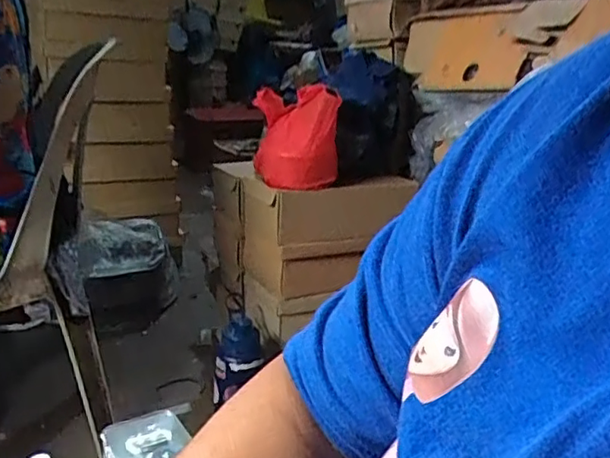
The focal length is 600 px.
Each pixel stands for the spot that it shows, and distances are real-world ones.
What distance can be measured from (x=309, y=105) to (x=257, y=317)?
419 millimetres

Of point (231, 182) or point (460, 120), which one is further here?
point (231, 182)

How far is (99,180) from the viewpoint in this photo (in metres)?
1.83

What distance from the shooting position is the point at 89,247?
1585mm

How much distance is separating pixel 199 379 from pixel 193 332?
0.20 m

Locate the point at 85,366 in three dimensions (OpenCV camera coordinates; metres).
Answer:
(-0.388, 0.243, 1.067)

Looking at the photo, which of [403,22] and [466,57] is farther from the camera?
[403,22]

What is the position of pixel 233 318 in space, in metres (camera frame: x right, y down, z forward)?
(-0.130, 0.161, 1.093)

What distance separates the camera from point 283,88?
2646 mm

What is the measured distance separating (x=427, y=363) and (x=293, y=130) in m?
0.91

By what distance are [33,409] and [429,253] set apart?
1.29 m

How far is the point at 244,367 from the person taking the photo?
1057mm

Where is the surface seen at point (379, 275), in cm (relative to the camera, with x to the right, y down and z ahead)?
(3.5, 2.2, 28.2)

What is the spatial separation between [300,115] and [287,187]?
0.13 meters

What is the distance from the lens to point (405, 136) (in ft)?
4.17

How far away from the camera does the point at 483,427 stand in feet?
0.61

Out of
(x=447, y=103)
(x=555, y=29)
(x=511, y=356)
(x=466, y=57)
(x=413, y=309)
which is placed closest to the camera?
(x=511, y=356)

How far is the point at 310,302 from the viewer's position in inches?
46.02

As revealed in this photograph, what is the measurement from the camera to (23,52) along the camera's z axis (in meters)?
1.03

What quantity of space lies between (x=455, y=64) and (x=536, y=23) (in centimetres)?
19.7

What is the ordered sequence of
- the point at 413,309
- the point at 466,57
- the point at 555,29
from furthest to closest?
the point at 466,57
the point at 555,29
the point at 413,309

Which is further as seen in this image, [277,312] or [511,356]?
[277,312]

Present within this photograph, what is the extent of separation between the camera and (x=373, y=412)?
281mm
